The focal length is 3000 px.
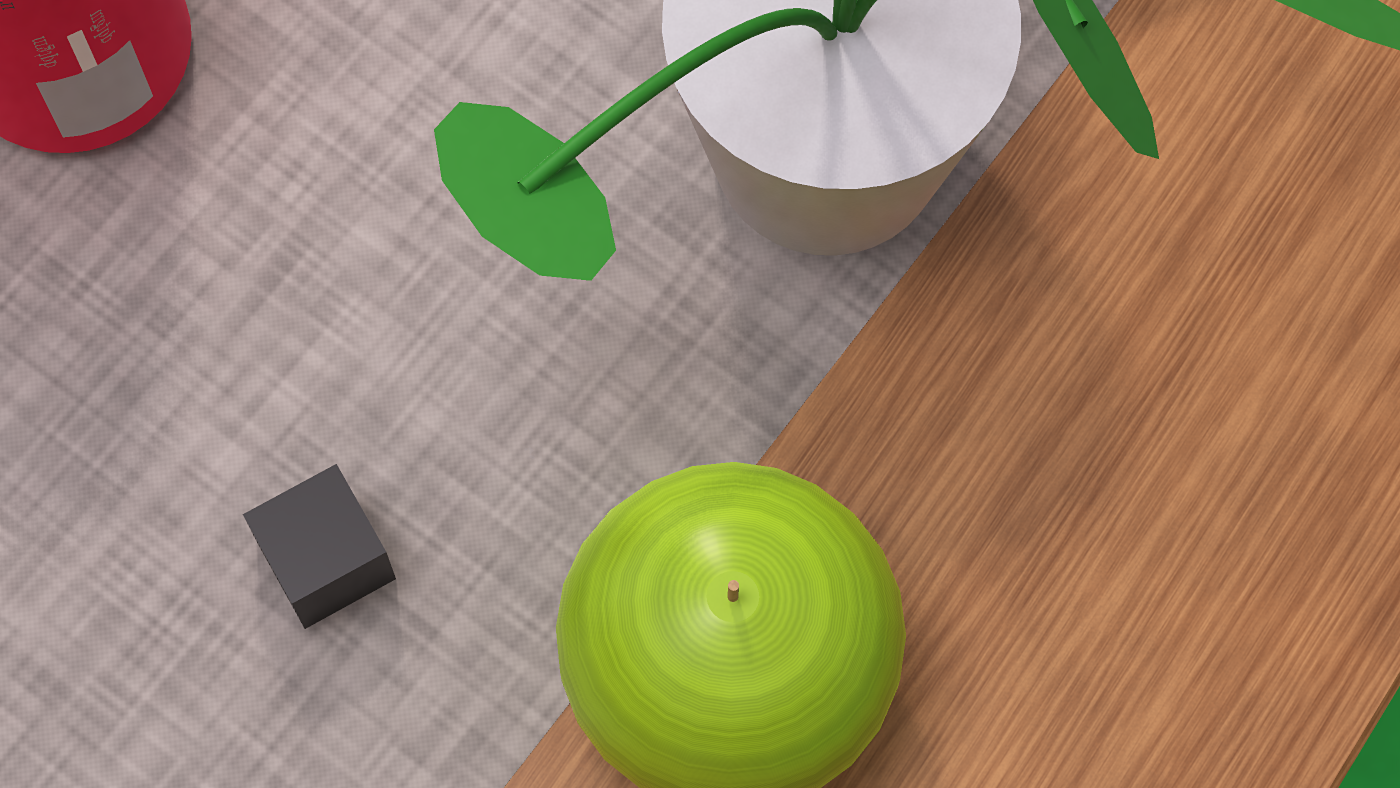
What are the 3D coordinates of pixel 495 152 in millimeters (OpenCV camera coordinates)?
(-45, -53, 656)

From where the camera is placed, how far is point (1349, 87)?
0.809 meters

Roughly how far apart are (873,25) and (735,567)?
14.0 cm

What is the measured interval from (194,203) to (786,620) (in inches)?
8.52

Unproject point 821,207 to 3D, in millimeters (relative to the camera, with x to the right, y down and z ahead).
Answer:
(30, -46, 736)

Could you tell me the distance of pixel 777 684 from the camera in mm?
683

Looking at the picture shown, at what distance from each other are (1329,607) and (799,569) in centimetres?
15.7

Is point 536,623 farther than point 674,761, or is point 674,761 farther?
point 536,623

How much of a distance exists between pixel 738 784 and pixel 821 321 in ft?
0.477

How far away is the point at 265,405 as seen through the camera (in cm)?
78.0

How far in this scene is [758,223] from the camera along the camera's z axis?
782mm

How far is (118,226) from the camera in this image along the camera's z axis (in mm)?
795

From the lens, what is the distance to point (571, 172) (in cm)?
65.4

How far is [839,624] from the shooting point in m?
0.689

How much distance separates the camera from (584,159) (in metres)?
0.802

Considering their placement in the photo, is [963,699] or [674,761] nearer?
[674,761]

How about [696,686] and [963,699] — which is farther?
[963,699]
